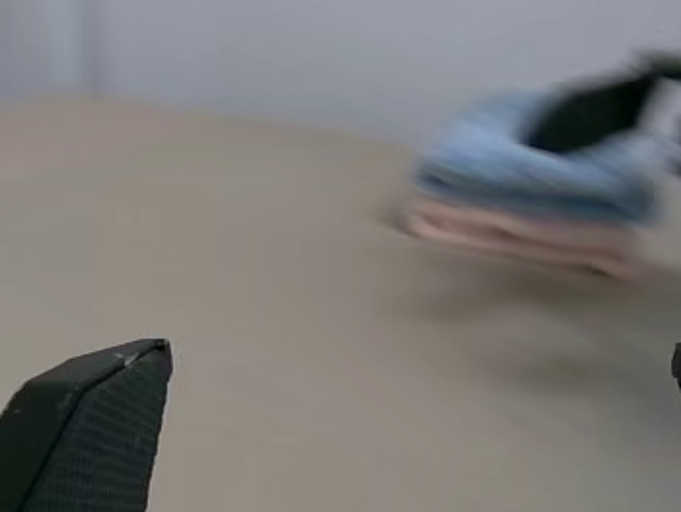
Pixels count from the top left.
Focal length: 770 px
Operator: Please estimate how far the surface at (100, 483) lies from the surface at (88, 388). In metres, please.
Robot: Roughly 0.010 metres.
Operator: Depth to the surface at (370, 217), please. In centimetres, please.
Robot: 50.3 centimetres, roughly.
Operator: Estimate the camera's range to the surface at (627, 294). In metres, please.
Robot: Estimated at 0.431 metres.
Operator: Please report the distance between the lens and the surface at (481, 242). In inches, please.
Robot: Its depth is about 19.0 inches.
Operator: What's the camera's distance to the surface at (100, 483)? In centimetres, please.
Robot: 7.6 centimetres.
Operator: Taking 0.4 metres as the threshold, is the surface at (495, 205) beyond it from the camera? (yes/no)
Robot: yes
